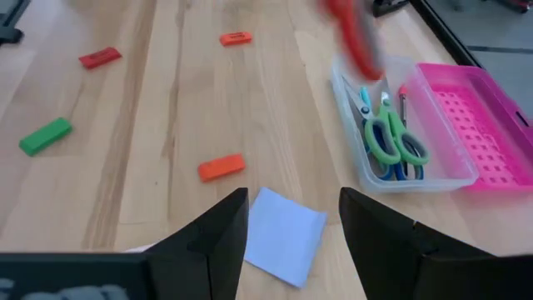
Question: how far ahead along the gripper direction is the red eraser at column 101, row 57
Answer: About 0.288 meters.

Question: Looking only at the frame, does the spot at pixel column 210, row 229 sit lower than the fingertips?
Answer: Yes.

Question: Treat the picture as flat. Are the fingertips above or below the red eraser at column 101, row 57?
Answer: Below.

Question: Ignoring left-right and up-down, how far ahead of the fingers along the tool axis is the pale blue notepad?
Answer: About 0.133 meters.

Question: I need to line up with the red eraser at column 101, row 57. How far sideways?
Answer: Left: 0.237 meters.

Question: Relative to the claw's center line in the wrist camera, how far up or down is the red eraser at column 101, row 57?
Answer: Up: 0.047 meters.

